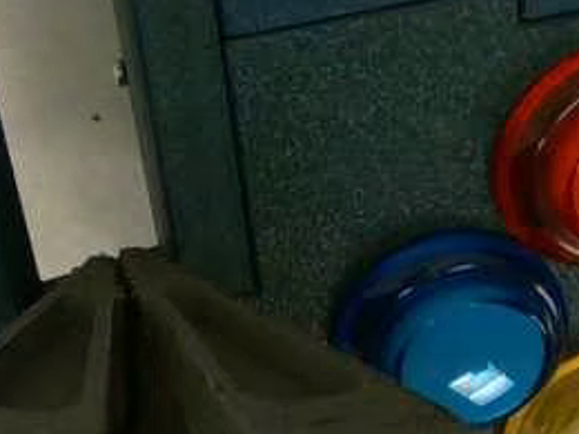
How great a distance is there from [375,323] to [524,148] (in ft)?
0.096

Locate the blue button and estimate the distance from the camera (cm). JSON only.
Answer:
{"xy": [457, 328], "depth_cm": 13.4}

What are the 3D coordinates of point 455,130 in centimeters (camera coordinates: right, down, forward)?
(2.0, -1.1, 12.9)

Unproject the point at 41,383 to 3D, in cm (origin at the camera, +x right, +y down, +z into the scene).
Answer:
(-2.4, 1.6, 9.1)

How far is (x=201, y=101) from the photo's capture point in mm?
118

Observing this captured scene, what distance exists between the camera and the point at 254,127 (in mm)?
121

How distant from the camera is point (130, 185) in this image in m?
0.219

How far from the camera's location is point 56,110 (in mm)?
206

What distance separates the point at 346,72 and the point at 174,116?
2.1 centimetres

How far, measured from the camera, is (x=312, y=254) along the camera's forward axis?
0.434ft

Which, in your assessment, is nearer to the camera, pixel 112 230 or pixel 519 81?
pixel 519 81

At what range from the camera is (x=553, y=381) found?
0.489 ft

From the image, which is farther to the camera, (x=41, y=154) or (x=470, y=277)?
(x=41, y=154)

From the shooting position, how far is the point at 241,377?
9.6 cm

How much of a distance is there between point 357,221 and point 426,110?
0.056ft

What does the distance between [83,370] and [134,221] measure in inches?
5.12

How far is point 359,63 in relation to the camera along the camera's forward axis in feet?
0.397
